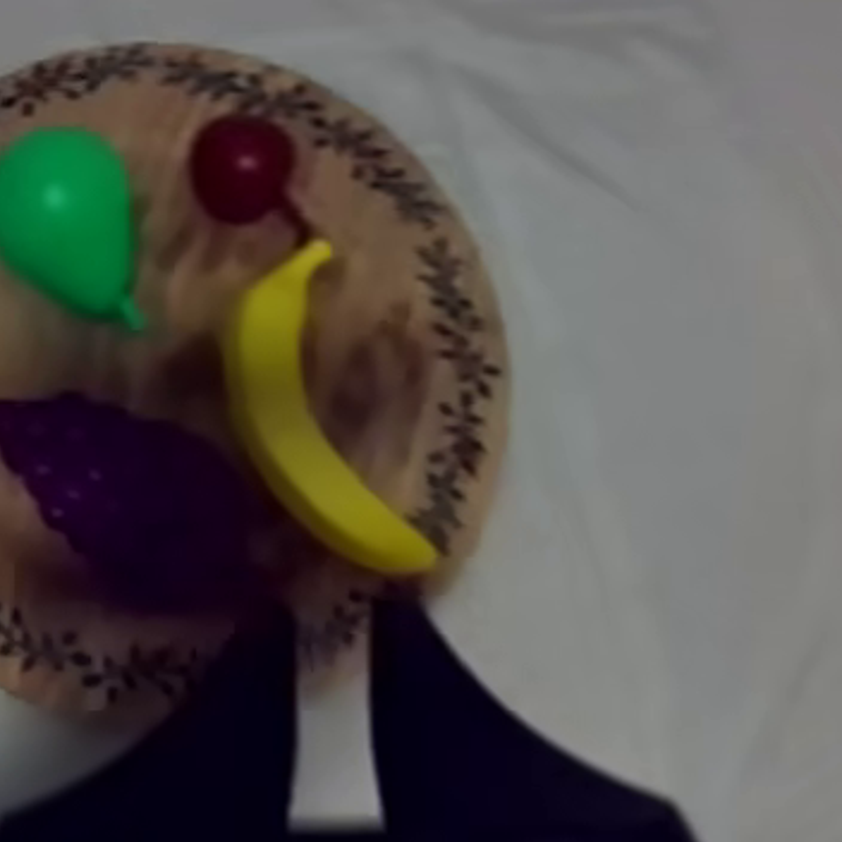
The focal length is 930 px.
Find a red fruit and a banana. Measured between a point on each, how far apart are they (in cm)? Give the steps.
Red fruit: pixel (240, 168), depth: about 37.4 cm
Banana: pixel (300, 434), depth: about 36.2 cm
Offset in the image plane: about 11.2 cm
Depth offset = 37.4 - 36.2 = 1.2 cm
Total distance = sqrt(offset in the image plane^2 + depth offset^2) = sqrt(11.2^2 + 1.2^2) = 11.3 cm
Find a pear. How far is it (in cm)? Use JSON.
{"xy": [60, 216], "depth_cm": 33.6}
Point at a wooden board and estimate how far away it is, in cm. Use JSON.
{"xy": [178, 328], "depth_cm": 39.1}
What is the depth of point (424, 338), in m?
0.410
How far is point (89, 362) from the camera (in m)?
0.378
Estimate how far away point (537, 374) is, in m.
0.429
